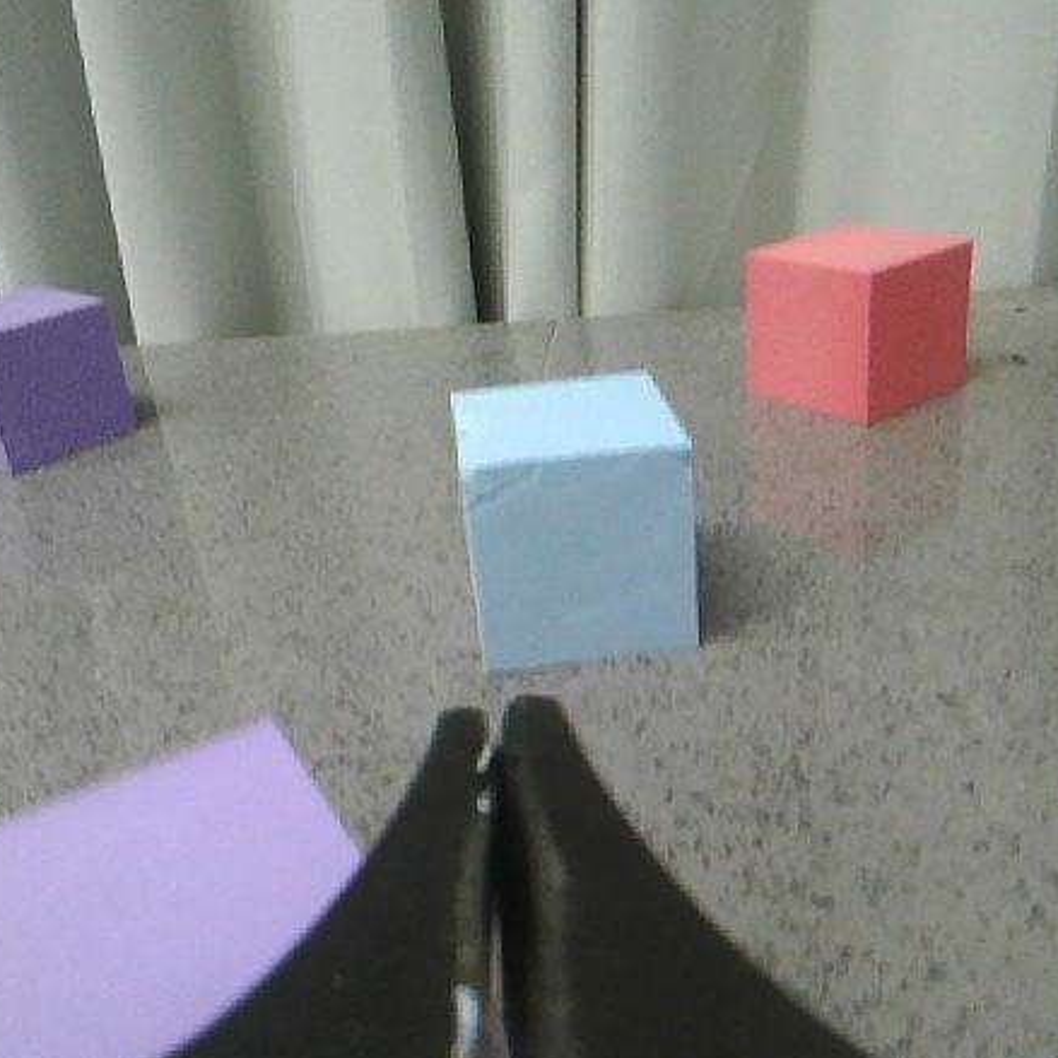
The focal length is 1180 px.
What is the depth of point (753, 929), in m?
0.23
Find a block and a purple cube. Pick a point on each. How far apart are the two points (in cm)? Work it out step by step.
Block: at (577, 466), depth ≈ 30.4 cm
Purple cube: at (25, 362), depth ≈ 49.2 cm
Gap across the image ≈ 21.9 cm
Depth gap = 49.2 − 30.4 = 18.8 cm
Straight-line distance = √(gap across the image² + depth gap²) = √(21.9² + 18.8²) = 28.9 cm
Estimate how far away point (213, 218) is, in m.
0.66
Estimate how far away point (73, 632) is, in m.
0.37
